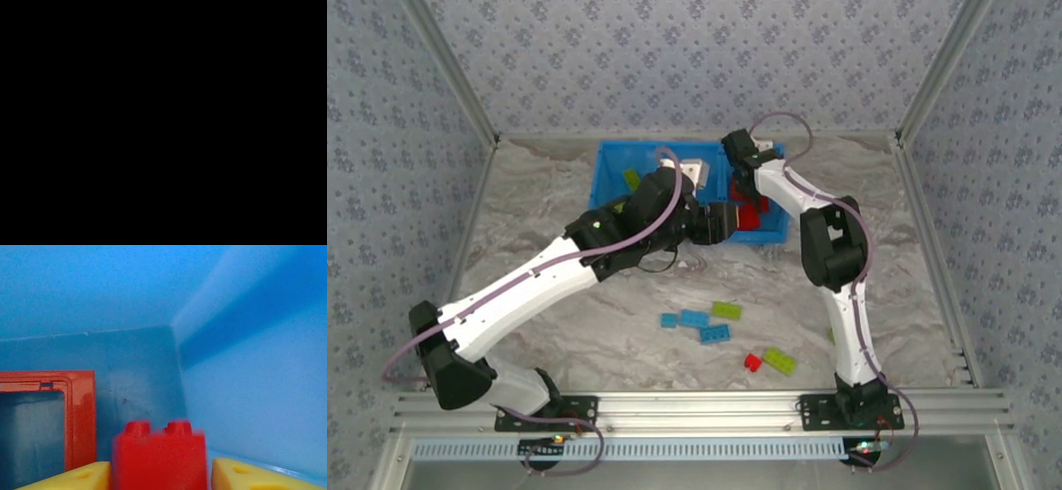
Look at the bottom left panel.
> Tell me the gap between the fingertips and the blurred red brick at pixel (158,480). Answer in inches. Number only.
0.5
